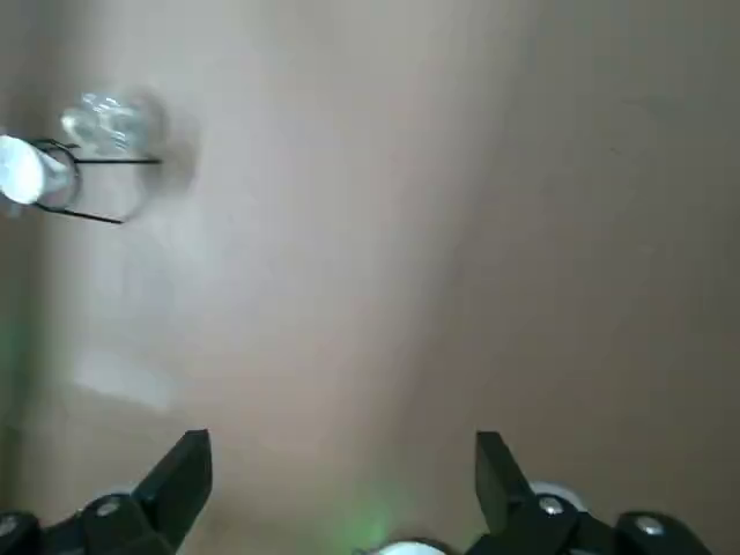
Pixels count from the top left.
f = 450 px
Q: What's the camera's distance to pixel (474, 248)?
Options: 100 cm | 299 cm | 173 cm | 58 cm
A: 58 cm
Q: Which is more close to camera, pixel (508, 315) or pixel (214, 493)?
Options: pixel (214, 493) | pixel (508, 315)
A: pixel (508, 315)
Q: What's the distance from my viewpoint to pixel (47, 139)?
Options: 121 cm | 62 cm
A: 62 cm
Q: I'd like the distance from the camera to pixel (426, 378).
Options: 33 cm | 18 cm | 119 cm | 63 cm
A: 63 cm
Q: distance camera pixel (291, 378)
Options: 37 cm | 65 cm | 20 cm
A: 65 cm
